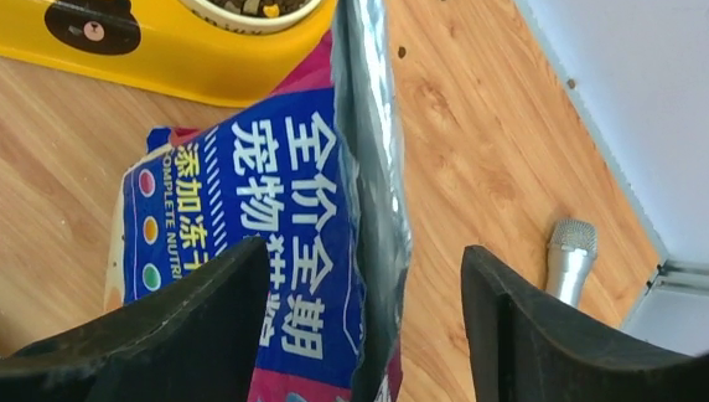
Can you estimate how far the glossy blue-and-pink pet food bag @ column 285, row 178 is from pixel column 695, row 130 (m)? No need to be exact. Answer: Roughly 0.51 metres in a straight line.
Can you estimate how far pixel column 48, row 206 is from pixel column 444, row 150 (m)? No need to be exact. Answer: Roughly 0.32 metres in a straight line.
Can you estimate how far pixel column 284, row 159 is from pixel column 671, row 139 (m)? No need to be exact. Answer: Roughly 0.52 metres in a straight line.
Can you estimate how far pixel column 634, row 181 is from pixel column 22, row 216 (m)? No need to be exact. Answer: Roughly 0.62 metres in a straight line.
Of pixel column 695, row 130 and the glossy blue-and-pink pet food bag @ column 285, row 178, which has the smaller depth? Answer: The glossy blue-and-pink pet food bag @ column 285, row 178 is nearer.
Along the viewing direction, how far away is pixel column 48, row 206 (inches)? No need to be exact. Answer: 14 inches from the camera.
